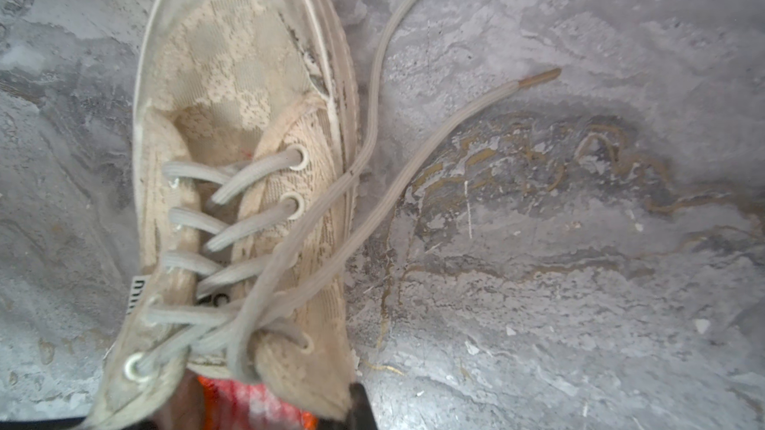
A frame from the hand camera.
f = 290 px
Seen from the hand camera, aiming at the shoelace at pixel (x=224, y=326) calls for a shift up.
